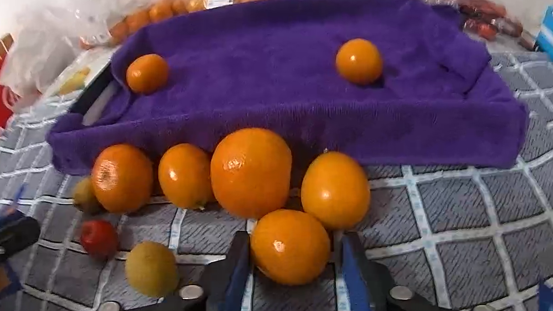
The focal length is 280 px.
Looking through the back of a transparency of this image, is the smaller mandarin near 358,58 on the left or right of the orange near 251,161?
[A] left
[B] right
[A] left
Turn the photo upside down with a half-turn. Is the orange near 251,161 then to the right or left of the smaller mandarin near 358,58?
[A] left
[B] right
[B] right
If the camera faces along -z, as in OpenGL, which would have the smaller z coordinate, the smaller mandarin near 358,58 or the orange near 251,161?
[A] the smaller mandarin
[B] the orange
[A] the smaller mandarin
